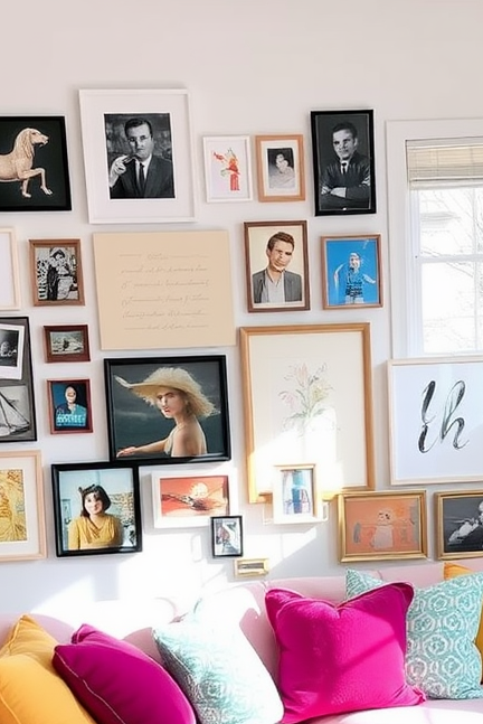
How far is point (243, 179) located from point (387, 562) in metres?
1.41

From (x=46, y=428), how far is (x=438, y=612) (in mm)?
1484

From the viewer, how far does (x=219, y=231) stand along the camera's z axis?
4.52m

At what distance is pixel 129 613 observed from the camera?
3767mm

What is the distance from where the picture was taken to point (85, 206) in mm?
4493

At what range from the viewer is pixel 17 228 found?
14.7ft

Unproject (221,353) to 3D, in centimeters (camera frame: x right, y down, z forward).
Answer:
(-7, -3, 453)

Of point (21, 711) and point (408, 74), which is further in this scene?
point (408, 74)

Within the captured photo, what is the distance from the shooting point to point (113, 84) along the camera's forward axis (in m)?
4.51

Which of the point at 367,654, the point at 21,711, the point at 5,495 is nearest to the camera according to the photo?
the point at 21,711

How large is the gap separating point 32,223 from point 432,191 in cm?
138

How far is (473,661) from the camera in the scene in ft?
12.4

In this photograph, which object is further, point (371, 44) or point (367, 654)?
point (371, 44)

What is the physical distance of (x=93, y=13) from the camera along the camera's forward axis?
14.8ft

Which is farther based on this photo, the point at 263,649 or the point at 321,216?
the point at 321,216

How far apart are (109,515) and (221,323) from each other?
2.48ft

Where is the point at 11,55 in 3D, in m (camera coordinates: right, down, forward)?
(-0.74, -0.98, 4.47)

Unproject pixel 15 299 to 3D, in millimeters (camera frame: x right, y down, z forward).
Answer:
(-746, -198, 4449)

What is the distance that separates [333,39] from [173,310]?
3.48ft

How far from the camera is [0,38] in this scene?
4463 mm

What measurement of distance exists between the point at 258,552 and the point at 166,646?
3.49ft

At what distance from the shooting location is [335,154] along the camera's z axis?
4567 mm

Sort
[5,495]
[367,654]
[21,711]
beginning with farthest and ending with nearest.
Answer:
[5,495]
[367,654]
[21,711]
